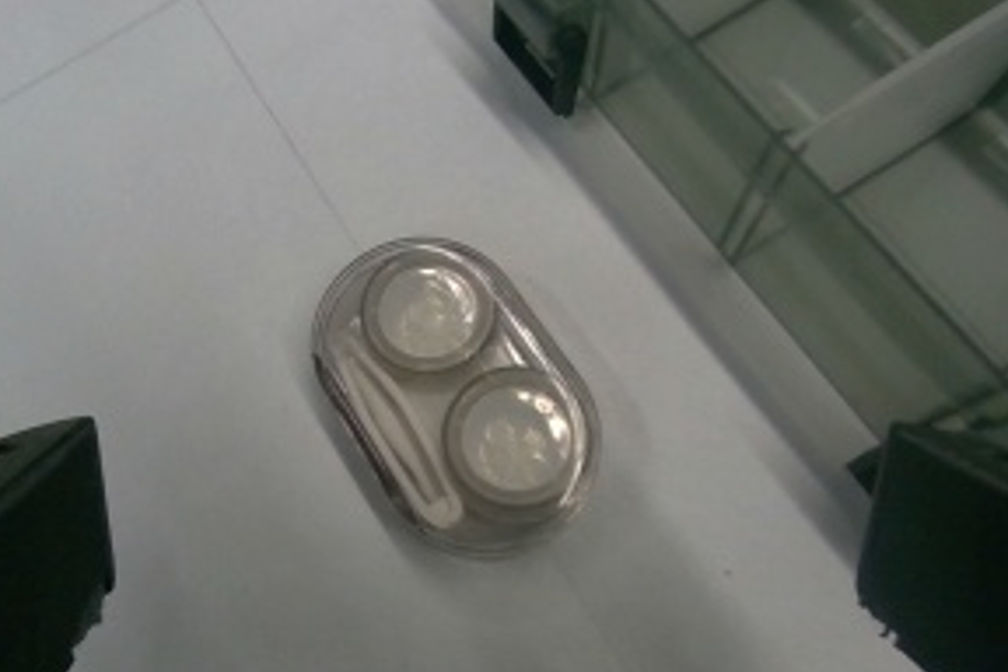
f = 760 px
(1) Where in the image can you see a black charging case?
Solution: not visible
